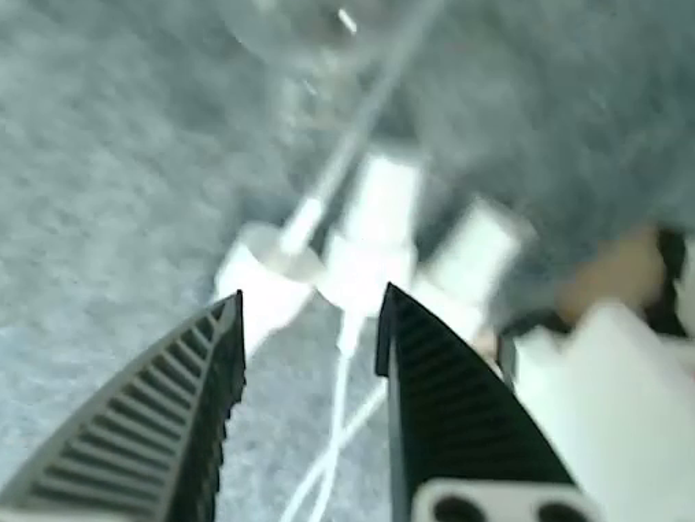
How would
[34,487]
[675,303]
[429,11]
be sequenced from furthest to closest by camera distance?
[675,303], [429,11], [34,487]

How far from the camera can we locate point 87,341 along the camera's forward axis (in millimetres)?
187

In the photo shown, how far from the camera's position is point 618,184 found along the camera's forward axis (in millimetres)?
178

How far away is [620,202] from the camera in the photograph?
0.18 m

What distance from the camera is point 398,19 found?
5.97 inches

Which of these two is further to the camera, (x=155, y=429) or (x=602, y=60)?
(x=602, y=60)

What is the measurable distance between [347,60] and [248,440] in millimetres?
130

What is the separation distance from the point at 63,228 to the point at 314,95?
0.08 metres

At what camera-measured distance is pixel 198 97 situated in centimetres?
15.5

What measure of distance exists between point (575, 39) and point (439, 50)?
0.03 meters

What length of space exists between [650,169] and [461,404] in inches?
4.44

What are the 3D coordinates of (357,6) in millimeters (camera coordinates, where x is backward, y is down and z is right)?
(-149, -62, 2)

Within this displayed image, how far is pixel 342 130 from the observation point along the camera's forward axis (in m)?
0.16

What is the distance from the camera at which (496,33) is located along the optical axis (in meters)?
0.16

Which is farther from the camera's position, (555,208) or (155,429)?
(555,208)

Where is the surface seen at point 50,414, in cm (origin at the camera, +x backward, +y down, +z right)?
(-19.9, 5.0, -9.7)

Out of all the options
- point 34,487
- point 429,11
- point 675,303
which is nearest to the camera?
point 34,487

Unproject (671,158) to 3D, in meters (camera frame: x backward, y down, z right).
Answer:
(-0.176, -0.028, 0.089)

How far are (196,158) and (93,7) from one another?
43mm

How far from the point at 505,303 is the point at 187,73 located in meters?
0.12

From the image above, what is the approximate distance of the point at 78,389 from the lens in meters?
0.20

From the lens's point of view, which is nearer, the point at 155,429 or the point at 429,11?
the point at 155,429

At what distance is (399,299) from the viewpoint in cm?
12.7
